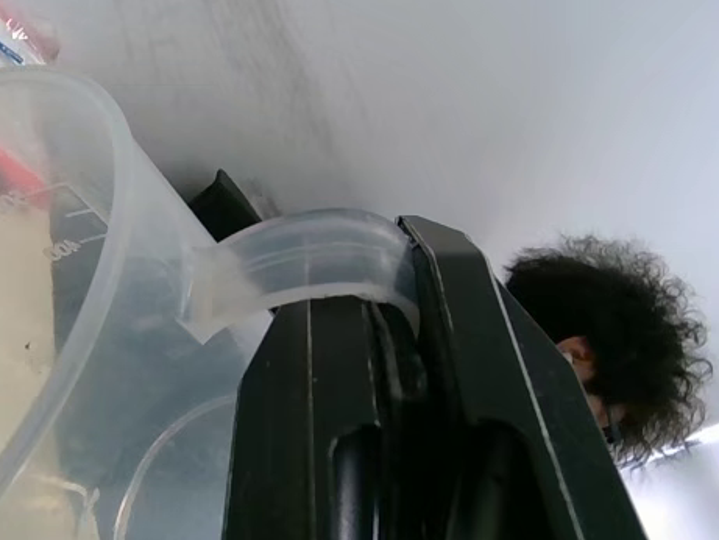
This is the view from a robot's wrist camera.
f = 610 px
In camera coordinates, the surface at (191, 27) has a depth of 26.1 inches.
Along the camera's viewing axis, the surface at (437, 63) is 31.6 inches out.
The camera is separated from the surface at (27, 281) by 6.1 inches.
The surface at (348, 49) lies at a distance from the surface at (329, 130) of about 4.5 inches.
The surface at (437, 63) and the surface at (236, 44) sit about 10.5 inches from each other.
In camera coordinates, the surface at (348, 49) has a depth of 29.6 inches.
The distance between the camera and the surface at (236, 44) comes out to 27.4 inches.
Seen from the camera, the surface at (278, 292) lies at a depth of 3.0 inches.
